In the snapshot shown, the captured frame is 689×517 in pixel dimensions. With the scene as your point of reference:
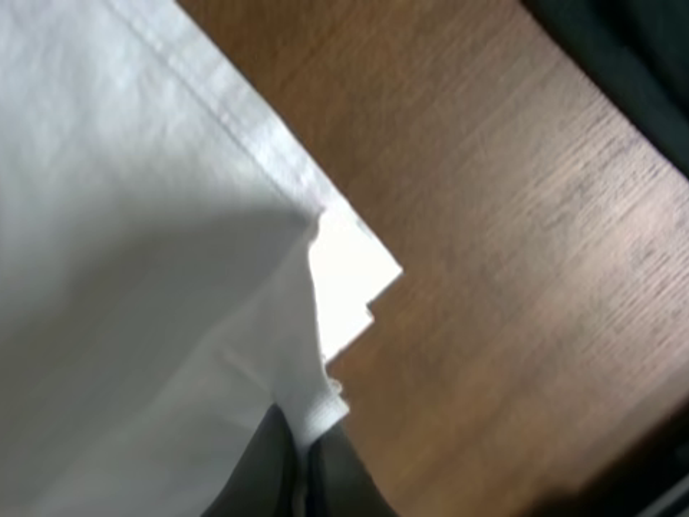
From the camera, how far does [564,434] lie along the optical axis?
23.7 cm

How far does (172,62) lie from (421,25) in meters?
0.103

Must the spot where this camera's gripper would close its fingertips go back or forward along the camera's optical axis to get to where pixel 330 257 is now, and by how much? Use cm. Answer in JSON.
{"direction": "forward", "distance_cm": 10.7}

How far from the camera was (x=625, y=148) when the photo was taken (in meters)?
0.209

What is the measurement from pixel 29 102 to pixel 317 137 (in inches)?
4.87

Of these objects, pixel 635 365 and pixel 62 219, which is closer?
pixel 62 219

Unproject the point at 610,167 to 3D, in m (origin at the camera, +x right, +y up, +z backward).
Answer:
(0.113, 0.039, -0.210)

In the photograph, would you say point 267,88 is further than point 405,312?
No

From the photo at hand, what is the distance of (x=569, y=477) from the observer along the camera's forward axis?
0.242m

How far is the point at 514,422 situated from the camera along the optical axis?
0.234m

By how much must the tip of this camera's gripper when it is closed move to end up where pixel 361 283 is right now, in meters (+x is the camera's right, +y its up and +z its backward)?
(0.016, 0.023, -0.114)

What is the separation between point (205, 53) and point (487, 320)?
17.0cm

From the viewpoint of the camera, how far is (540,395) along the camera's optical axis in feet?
0.759

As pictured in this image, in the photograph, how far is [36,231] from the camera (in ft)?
0.636

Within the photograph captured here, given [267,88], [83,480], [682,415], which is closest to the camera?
[267,88]

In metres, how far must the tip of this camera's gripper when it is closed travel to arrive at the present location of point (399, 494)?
0.171

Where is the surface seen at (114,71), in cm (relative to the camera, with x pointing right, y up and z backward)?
(-9.6, 7.8, -18.4)

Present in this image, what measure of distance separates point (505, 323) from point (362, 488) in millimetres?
176

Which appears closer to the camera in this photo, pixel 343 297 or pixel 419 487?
pixel 343 297

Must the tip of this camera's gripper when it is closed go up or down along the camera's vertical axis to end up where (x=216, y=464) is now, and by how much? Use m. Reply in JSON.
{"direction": "down", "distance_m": 0.062}

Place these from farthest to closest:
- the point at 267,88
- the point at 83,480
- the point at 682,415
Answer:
the point at 682,415, the point at 83,480, the point at 267,88

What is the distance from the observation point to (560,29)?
19.4cm

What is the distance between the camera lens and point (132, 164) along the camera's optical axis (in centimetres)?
19.1

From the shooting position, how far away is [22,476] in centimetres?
21.5

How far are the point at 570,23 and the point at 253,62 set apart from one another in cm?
12.8

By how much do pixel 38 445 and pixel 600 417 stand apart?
0.273m

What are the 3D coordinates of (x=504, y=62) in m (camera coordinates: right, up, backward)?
(0.065, 0.080, -0.197)
